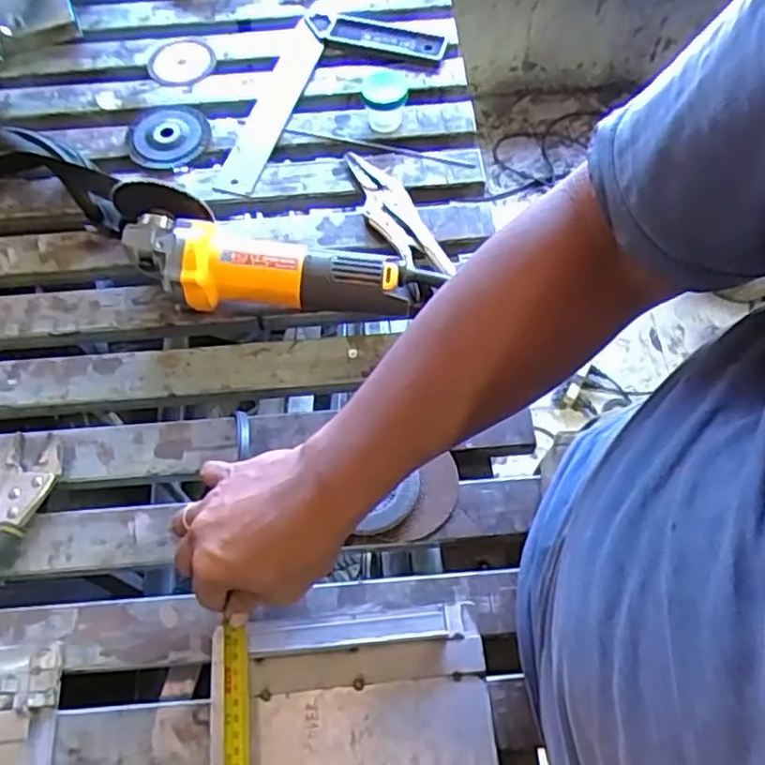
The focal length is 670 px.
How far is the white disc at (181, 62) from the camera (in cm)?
82.3
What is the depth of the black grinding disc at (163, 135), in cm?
76.0
